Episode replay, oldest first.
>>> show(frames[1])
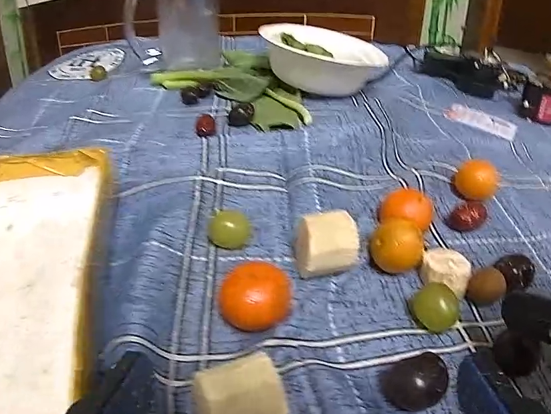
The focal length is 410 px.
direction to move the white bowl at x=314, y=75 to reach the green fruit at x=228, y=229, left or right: left
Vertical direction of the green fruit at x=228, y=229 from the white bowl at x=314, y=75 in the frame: down
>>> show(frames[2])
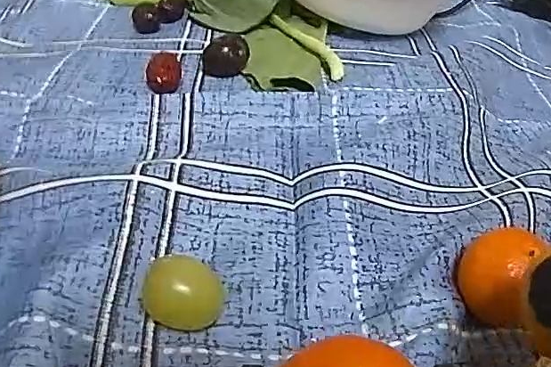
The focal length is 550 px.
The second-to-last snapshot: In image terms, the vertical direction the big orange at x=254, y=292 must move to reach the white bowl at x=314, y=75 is up.
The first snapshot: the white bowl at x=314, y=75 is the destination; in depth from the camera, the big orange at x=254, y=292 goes farther
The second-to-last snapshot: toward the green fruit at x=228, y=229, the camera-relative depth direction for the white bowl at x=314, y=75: closer
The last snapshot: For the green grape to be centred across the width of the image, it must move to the right.
